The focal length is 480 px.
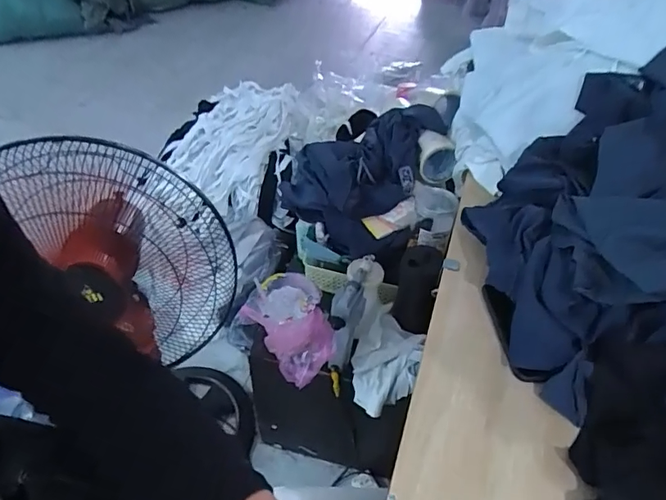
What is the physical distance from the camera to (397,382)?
0.939 meters

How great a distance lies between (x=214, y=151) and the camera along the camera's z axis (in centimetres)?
150.0

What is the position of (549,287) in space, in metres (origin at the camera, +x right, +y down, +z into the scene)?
(0.269, 0.046, 0.587)

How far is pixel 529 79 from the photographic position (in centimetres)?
80.0

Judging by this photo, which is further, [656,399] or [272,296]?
[272,296]

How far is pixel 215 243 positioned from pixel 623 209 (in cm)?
60.3

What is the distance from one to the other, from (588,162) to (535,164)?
0.257 ft

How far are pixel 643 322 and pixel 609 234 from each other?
11.1 centimetres

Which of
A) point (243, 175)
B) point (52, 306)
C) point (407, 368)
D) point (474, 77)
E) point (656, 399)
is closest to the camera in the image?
point (52, 306)

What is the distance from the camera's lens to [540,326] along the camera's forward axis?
588 millimetres

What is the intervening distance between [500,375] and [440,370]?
86 mm

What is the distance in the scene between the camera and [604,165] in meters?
0.629

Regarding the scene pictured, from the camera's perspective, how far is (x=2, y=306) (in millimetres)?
324

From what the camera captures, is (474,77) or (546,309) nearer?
(546,309)

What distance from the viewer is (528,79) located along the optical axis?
0.801 meters

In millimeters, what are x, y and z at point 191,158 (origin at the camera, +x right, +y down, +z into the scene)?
(-457, -295, 1541)

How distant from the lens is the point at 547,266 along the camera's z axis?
1.978 ft

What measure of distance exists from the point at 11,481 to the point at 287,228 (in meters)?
1.154

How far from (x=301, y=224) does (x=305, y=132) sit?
0.419 metres

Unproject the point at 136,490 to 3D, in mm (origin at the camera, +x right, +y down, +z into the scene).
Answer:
(-147, 180, 358)

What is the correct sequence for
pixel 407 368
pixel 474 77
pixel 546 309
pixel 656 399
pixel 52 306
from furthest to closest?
pixel 474 77
pixel 407 368
pixel 546 309
pixel 656 399
pixel 52 306

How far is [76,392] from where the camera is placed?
353mm

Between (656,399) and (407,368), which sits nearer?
(656,399)
